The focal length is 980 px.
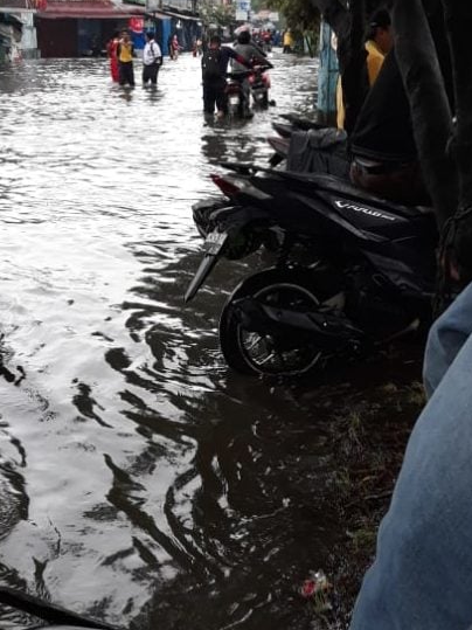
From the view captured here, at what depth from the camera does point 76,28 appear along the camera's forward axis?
172ft

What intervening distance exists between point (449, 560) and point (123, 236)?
7.92 metres

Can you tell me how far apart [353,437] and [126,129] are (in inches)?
525

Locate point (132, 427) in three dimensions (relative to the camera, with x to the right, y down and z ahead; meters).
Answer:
(-0.50, 0.54, 4.68)

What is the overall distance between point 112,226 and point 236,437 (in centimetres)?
485

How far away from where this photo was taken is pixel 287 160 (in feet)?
24.8

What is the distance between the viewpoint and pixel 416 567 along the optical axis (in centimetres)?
90

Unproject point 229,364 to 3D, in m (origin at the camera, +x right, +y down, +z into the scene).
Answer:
(-0.04, 0.27, 5.33)

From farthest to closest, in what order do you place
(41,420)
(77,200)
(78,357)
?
(77,200) → (78,357) → (41,420)

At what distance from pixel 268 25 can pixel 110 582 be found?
251 ft

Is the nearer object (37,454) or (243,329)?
(37,454)

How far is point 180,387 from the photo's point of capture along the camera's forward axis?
5.16m

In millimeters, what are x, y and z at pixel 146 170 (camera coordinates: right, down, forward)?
(-1130, -1821, 12441)

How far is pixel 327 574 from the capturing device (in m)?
3.45

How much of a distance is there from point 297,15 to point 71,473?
11657 mm

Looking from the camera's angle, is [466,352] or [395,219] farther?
[395,219]

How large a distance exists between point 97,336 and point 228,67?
1294 centimetres

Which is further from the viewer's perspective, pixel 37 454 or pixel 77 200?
pixel 77 200

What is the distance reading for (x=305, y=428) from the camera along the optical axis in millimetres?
4706

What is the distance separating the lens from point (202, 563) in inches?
139

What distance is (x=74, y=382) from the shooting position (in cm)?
521

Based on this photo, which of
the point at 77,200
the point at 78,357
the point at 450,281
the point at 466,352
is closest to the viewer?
the point at 466,352

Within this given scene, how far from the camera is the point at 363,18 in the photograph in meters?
9.04
